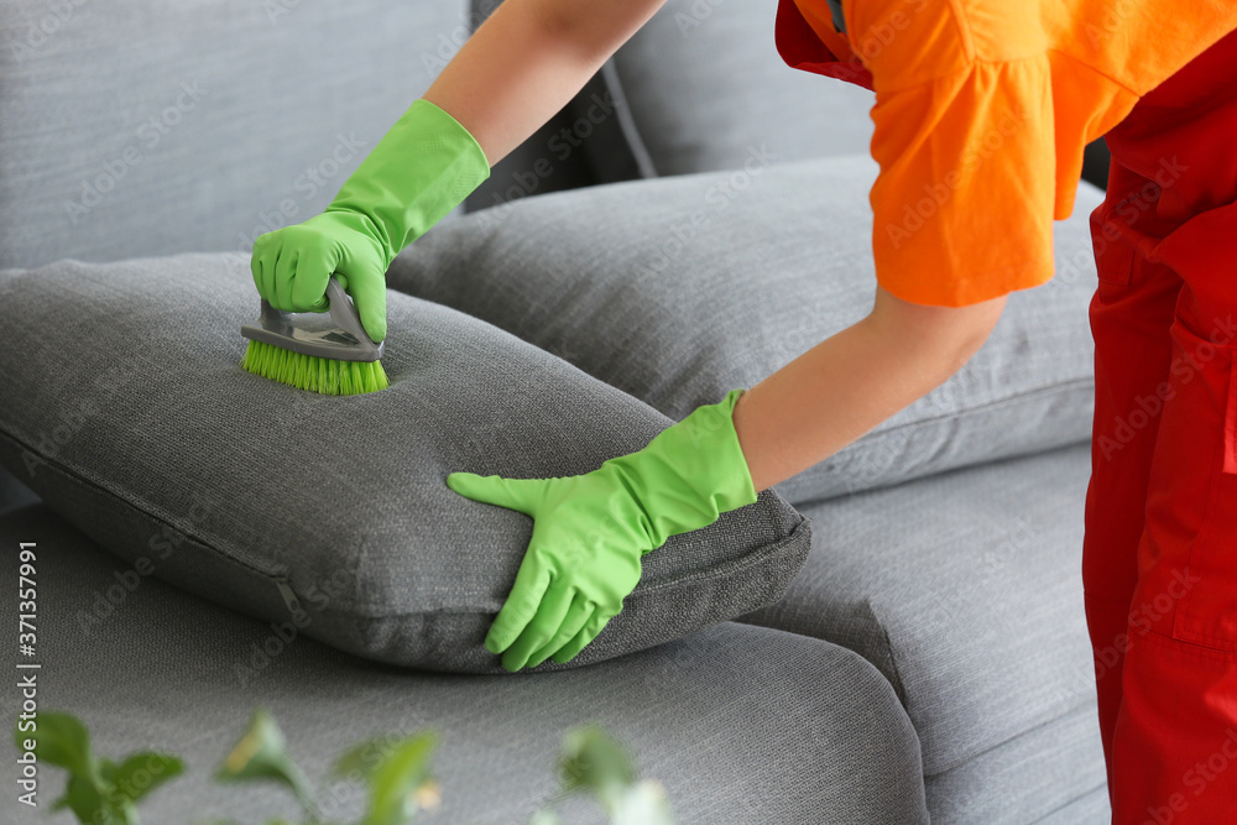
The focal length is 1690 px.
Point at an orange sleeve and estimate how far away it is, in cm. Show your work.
Location: (965, 183)
Opposite edges: (940, 304), (990, 64)
Size in the image = sqrt((990 - 940)^2 + (304 - 64)^2) = 245 px
Physical size ≈ 16.7 cm
Distance from the camera = focal length * physical size / size in the image = 1690 * 16.7 / 245 = 115.2 cm
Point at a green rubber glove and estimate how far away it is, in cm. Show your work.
Location: (607, 531)
Opposite edges: (486, 637), (741, 392)
Size in the image = sqrt((741 - 486)^2 + (637 - 392)^2) = 354 px
Physical size ≈ 27.3 cm
Distance from the camera = focal length * physical size / size in the image = 1690 * 27.3 / 354 = 130.3 cm
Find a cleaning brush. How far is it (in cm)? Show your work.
Location: (316, 350)
Opposite edges: (240, 333), (381, 364)
Size in the image = sqrt((381 - 240)^2 + (364 - 333)^2) = 144 px
Physical size ≈ 12.4 cm
Distance from the camera = focal length * physical size / size in the image = 1690 * 12.4 / 144 = 145.5 cm
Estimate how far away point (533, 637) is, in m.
1.311
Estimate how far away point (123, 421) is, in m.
1.428
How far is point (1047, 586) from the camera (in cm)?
169.6
